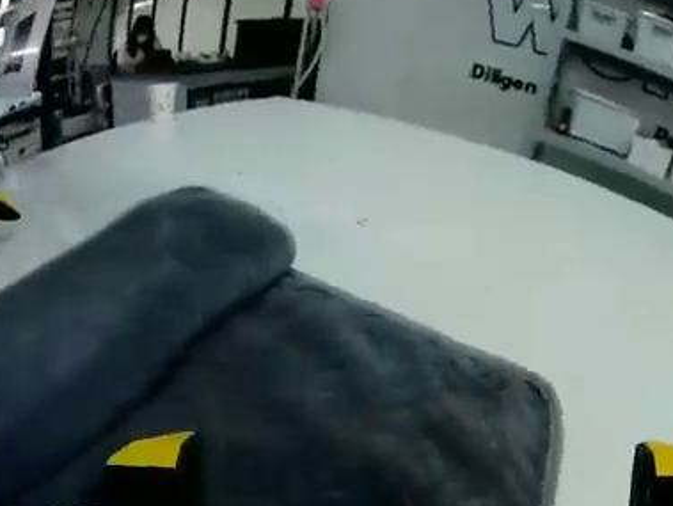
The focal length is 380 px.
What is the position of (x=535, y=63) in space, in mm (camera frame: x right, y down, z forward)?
(830, -862, 1335)

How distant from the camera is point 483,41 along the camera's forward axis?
145.0 centimetres

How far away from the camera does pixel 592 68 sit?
42.42 inches

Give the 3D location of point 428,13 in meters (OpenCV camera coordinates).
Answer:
(0.398, -1.200, 1.554)

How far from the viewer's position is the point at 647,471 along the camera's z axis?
60mm

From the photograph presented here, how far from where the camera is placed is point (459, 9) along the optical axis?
1.466 metres

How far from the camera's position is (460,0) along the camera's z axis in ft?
4.750

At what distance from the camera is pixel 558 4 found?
1.186 meters

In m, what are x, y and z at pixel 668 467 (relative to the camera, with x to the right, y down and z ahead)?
(0.083, 0.056, 0.056)

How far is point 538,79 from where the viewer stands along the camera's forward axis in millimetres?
1345

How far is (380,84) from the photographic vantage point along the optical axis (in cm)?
178.0

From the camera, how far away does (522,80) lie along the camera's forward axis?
1.391 meters
